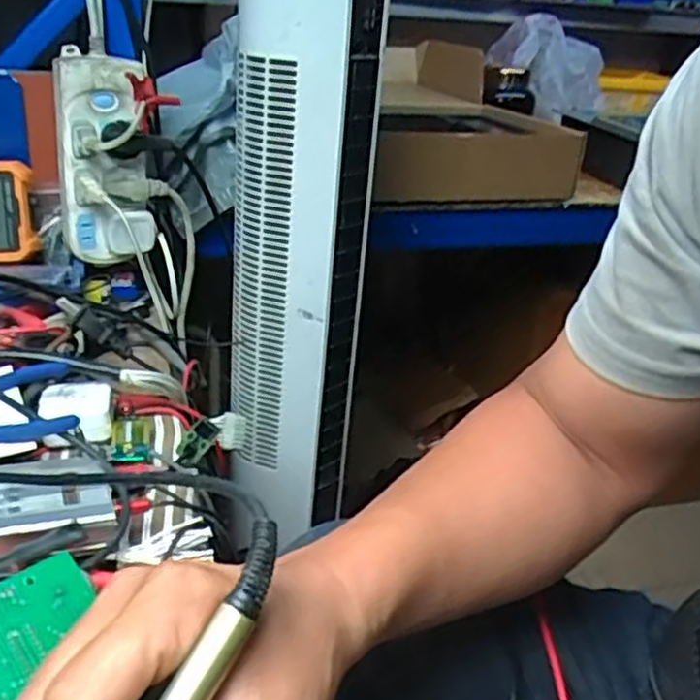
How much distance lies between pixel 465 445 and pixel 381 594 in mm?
109

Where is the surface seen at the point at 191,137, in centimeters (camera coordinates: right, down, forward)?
(-17.5, -23.5, 79.0)

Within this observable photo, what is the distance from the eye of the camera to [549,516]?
0.38 m

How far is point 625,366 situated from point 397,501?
0.417 feet

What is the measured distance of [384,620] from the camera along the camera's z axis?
1.001 feet

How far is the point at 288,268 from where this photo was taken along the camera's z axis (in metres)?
0.75

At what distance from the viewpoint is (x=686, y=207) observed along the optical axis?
0.31m

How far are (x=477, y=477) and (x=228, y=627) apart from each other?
0.17 metres

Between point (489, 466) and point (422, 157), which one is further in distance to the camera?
point (422, 157)

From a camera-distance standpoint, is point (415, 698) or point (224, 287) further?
point (224, 287)

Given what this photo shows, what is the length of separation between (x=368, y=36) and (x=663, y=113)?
1.230 feet

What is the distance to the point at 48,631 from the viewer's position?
29.6 centimetres

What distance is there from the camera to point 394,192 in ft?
2.75

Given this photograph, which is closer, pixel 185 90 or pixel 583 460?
pixel 583 460

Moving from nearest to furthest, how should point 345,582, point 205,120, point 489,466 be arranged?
1. point 345,582
2. point 489,466
3. point 205,120

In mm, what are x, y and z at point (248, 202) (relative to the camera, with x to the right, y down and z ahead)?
(-104, -152, 743)

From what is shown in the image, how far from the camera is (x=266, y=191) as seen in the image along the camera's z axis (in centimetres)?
72.6

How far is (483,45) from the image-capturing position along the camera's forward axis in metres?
1.40

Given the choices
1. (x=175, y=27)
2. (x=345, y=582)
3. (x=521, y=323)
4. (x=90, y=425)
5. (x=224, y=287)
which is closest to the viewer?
(x=345, y=582)

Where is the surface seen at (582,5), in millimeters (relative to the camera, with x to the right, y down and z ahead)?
(435, -647, 1360)

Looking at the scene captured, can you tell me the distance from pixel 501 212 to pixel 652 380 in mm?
618

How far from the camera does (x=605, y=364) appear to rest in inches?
14.28
